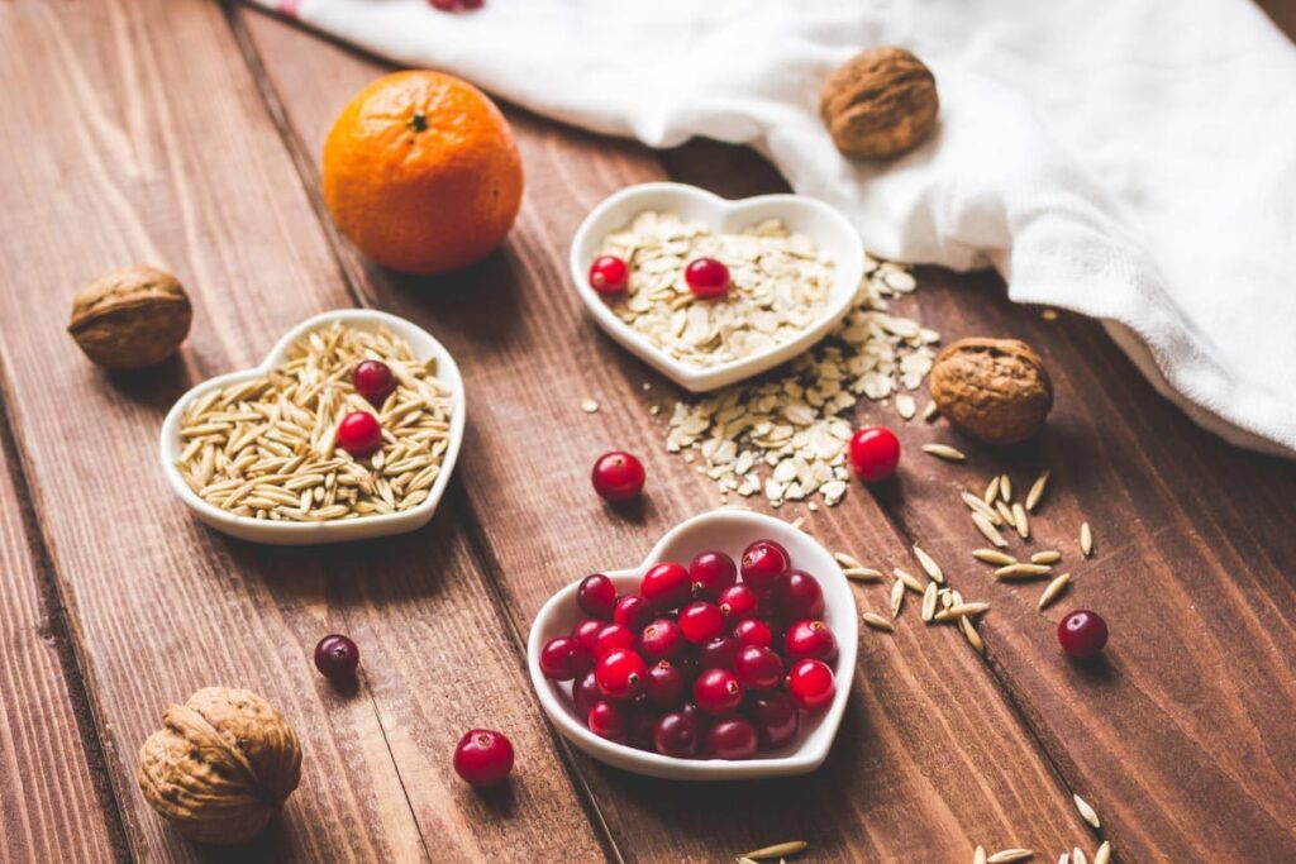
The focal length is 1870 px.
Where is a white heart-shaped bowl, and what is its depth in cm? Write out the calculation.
Pixel: (685, 550)
Edges: (542, 703), (853, 602)
Apparent span = sqrt((853 - 542)**2 + (703 - 602)**2) = 327 px
True span ~ 8.7 cm
Distance = focal length * true span / apparent span = 1870 * 8.7 / 327 = 49.8 cm
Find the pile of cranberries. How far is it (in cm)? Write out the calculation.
Pixel: (700, 654)
Edges: (544, 672), (834, 639)
Apparent span = sqrt((834 - 544)**2 + (672 - 639)**2) = 292 px
True span ~ 7.7 cm
Distance = focal length * true span / apparent span = 1870 * 7.7 / 292 = 49.3 cm
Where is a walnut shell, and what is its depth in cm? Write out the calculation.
Pixel: (220, 764)
Edges: (152, 805), (289, 725)
Apparent span = sqrt((289 - 152)**2 + (805 - 725)**2) = 159 px
True span ~ 4.0 cm
Distance = focal length * true span / apparent span = 1870 * 4.0 / 159 = 47.0 cm
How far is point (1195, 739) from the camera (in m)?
0.500
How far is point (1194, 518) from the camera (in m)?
0.544
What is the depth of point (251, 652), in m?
0.518
